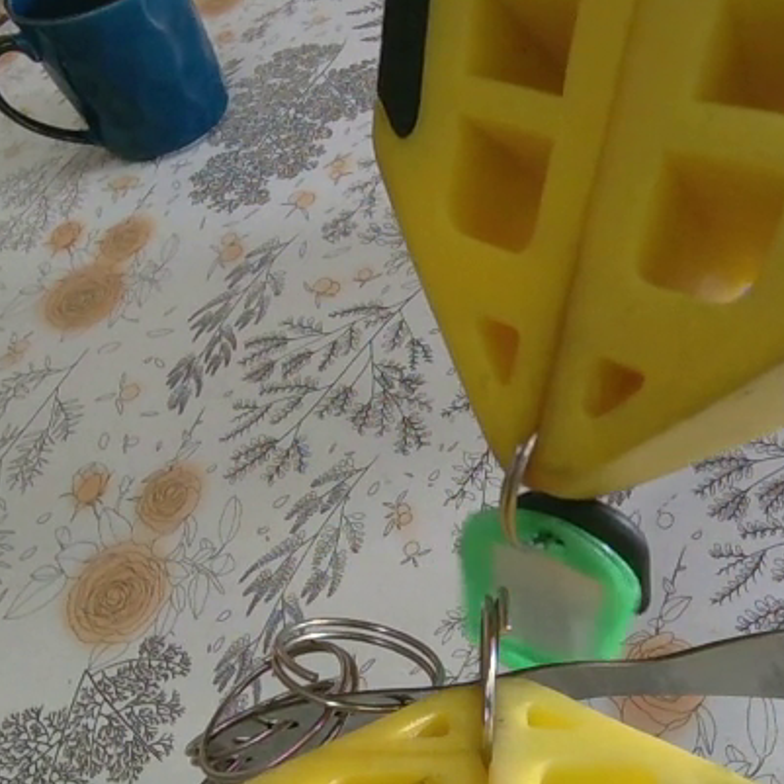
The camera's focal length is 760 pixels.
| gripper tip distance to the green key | 2 centimeters |
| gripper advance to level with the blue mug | 36 centimeters |
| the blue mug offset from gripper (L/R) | 19 centimeters left |
